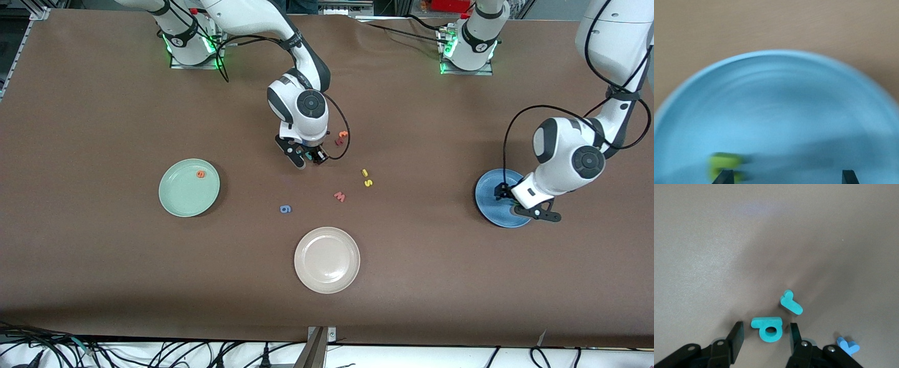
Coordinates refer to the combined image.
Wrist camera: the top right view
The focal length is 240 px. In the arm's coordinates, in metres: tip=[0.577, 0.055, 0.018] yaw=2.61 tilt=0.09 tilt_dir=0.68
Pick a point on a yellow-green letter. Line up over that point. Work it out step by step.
Yellow-green letter: pixel (727, 165)
Going straight down, the gripper lands at: (790, 164)
Gap right in the image ≈ -0.047 m
Gap up in the image ≈ 0.001 m
Image right, in the arm's axes = (cos(yaw), sin(yaw)) = (cos(2.61), sin(2.61)) = (-0.862, 0.507)
Image up, in the arm's axes = (-sin(yaw), cos(yaw)) = (-0.507, -0.862)
Move = gap right × image right + gap up × image up = -0.047 × (-0.862, 0.507) + 0.001 × (-0.507, -0.862) = (0.040, -0.025) m
New position = tip + move = (0.577, 0.055) + (0.040, -0.025) = (0.617, 0.030) m
Length of the move = √(0.040² + (-0.025)²) = 0.047 m
Lined up before the move (within 0.02 m)? 0.047 ≥ 0.02, so no
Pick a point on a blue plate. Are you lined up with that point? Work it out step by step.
Blue plate: pixel (789, 123)
Going straight down, the gripper lands at: (790, 164)
Gap right in the image ≈ 0.000 m
Gap up in the image ≈ 0.032 m
Image right, in the arm's axes = (cos(yaw), sin(yaw)) = (cos(2.61), sin(2.61)) = (-0.862, 0.507)
Image up, in the arm's axes = (-sin(yaw), cos(yaw)) = (-0.507, -0.862)
Move = gap right × image right + gap up × image up = 0.000 × (-0.862, 0.507) + 0.032 × (-0.507, -0.862) = (-0.016, -0.028) m
New position = tip + move = (0.577, 0.055) + (-0.016, -0.028) = (0.561, 0.027) m
Length of the move = √((-0.016)² + (-0.028)²) = 0.032 m
Lined up (within 0.02 m)? 0.032 ≥ 0.02, so no
